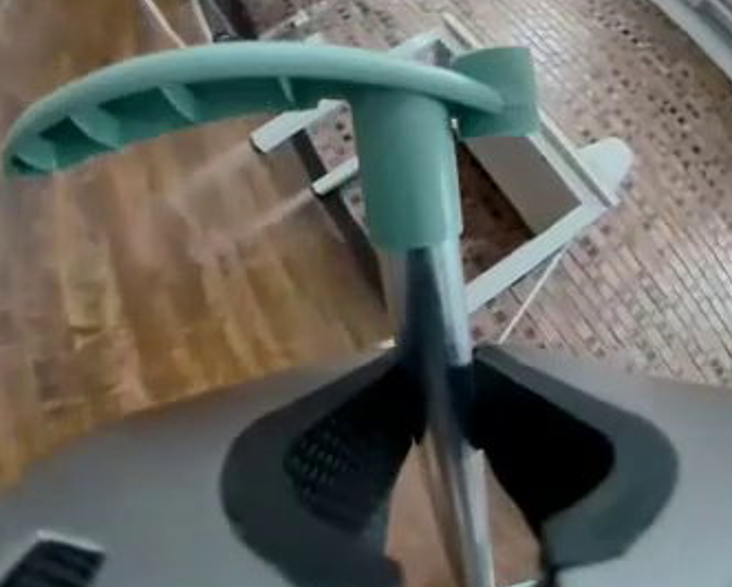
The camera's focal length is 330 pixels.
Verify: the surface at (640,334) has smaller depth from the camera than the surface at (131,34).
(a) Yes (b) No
b
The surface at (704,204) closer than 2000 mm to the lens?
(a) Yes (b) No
a
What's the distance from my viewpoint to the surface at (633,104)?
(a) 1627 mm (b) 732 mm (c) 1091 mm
c
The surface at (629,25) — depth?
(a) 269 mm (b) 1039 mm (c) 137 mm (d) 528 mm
b
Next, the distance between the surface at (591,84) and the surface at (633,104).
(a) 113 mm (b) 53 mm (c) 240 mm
c
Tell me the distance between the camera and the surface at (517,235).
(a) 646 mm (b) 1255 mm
b
